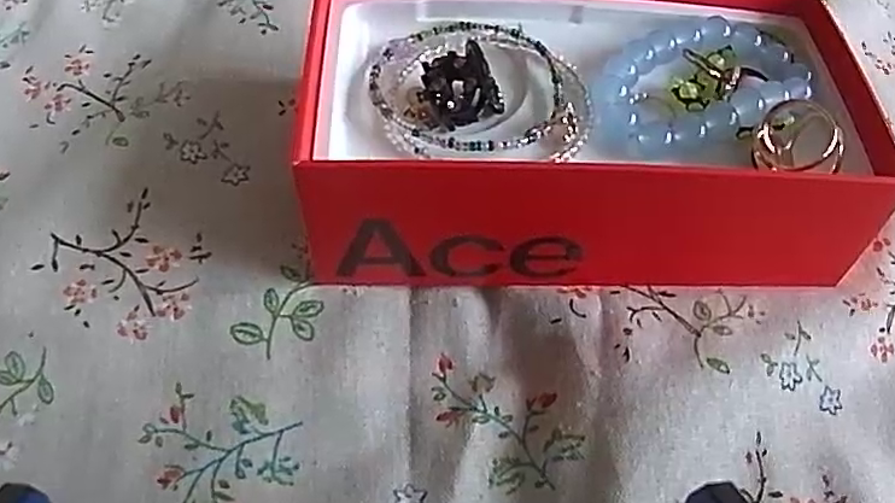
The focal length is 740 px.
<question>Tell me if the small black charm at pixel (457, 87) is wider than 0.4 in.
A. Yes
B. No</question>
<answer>A</answer>
